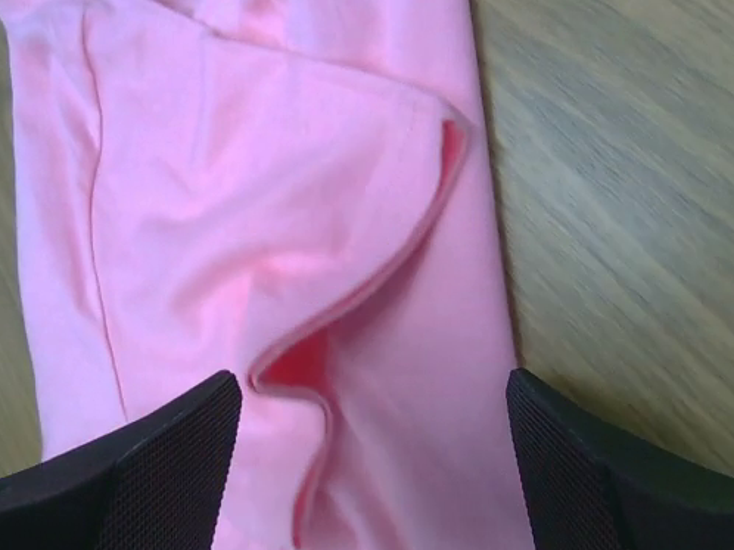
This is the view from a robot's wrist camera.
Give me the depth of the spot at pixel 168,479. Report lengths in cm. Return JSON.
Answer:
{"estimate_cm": 10.3}
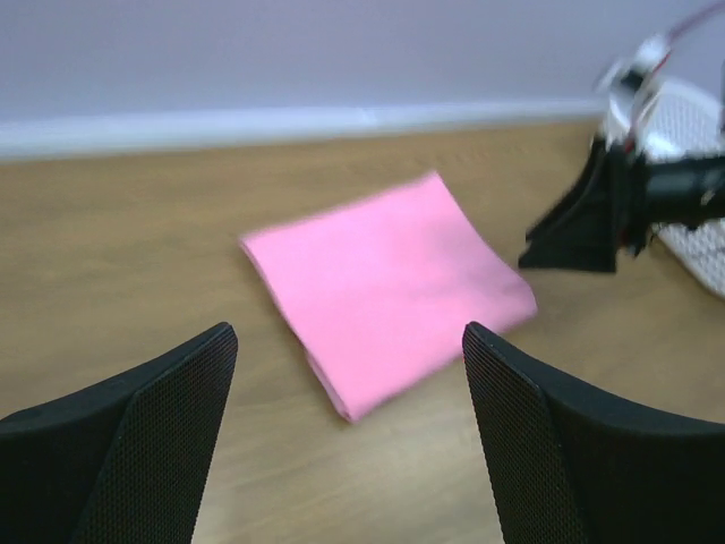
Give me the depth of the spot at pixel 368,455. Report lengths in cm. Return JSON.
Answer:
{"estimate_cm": 36.3}
